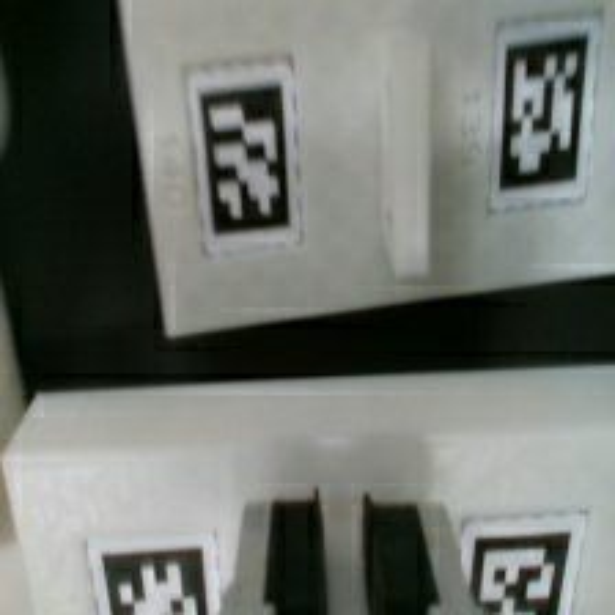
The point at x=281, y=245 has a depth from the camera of 11.7 cm.
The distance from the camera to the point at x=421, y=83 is 10.8 cm.
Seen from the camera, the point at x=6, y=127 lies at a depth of 11.9 cm.
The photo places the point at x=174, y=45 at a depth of 10.6 cm.
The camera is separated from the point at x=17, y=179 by 12.3 cm.
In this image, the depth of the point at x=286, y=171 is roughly 11.3 cm.
